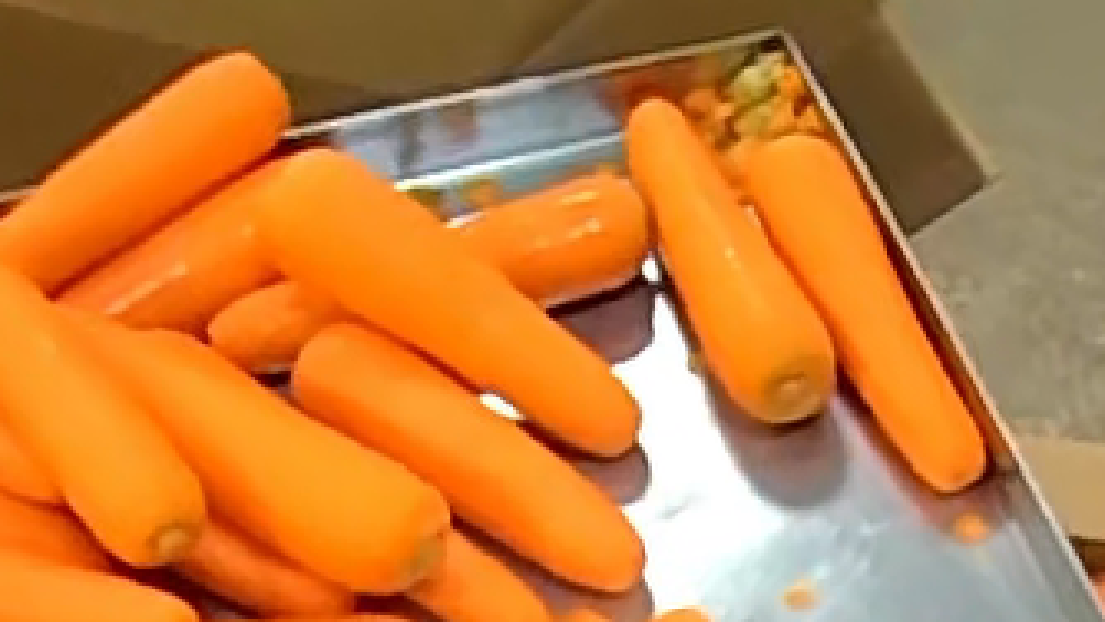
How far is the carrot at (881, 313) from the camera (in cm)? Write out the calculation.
Edge pixels: (777, 138), (956, 492)
True span ≈ 15.4 cm
Span in pixels = sqrt((956 - 777)^2 + (492 - 138)^2) = 397 px
Focal length ≈ 1840 px
Distance from the camera = focal length * true span / span in pixels = 1840 * 15.4 / 397 = 71.4 cm
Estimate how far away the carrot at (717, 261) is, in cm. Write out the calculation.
Edge pixels: (626, 121), (816, 416)
True span ≈ 13.9 cm
Span in pixels = sqrt((816 - 626)^2 + (416 - 121)^2) = 351 px
Distance from the camera = focal length * true span / span in pixels = 1840 * 13.9 / 351 = 72.9 cm
